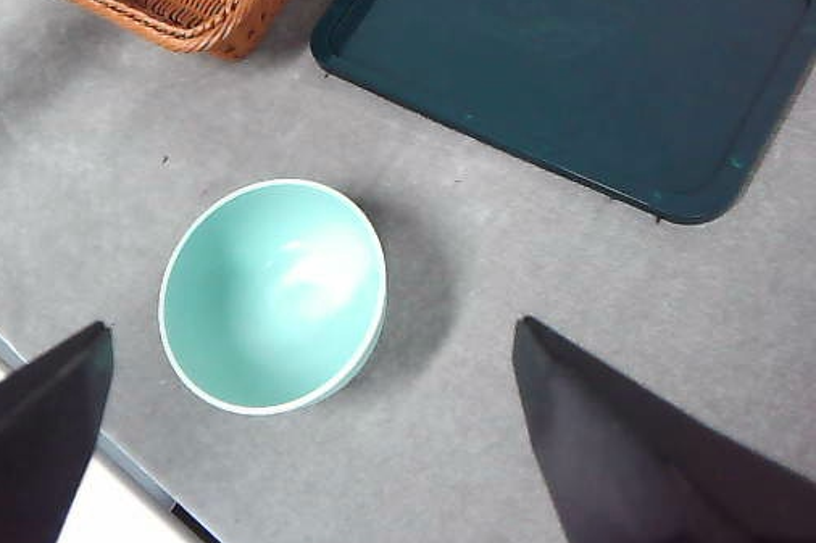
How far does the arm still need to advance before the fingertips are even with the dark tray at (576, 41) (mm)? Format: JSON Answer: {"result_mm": 311}
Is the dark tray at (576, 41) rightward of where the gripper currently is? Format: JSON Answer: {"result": true}
